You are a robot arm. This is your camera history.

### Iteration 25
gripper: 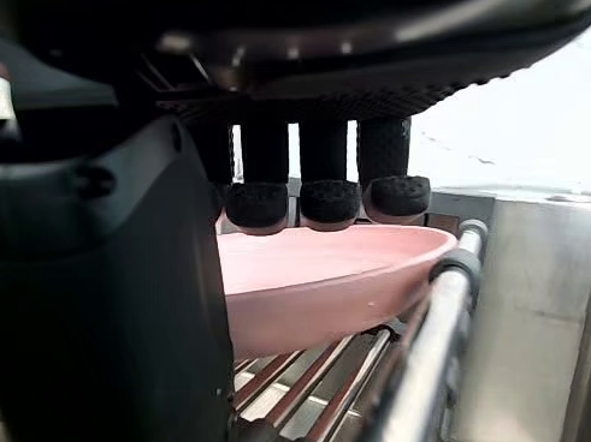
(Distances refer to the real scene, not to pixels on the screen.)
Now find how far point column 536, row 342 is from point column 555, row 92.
25.2 centimeters

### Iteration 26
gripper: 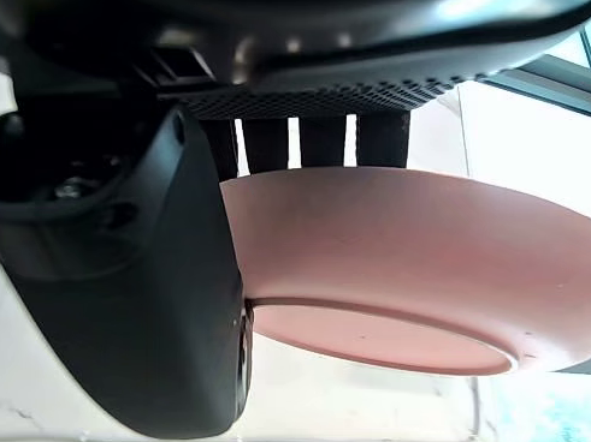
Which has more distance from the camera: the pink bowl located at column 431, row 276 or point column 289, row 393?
Point column 289, row 393
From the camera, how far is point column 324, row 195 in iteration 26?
9.2 centimeters
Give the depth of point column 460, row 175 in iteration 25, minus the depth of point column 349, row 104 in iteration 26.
31.4 centimeters
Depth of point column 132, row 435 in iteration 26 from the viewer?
50.8 centimeters
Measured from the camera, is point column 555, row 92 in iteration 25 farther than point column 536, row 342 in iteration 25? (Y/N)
Y
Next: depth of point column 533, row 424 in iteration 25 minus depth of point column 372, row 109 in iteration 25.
16.3 centimeters
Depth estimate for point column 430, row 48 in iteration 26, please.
5.4 centimeters
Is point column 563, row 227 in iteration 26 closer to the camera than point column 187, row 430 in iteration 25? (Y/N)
N
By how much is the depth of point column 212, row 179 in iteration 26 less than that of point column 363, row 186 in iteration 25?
6.0 centimeters
